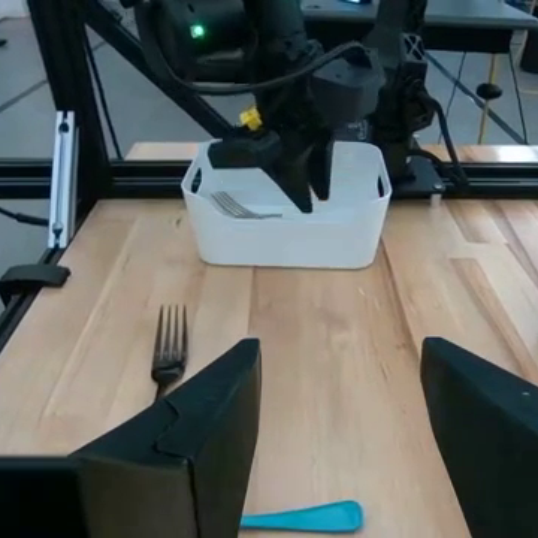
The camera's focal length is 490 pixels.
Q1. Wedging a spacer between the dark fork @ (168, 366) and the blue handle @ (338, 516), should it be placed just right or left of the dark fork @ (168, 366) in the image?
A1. right

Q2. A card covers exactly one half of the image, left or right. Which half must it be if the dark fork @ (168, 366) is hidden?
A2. left

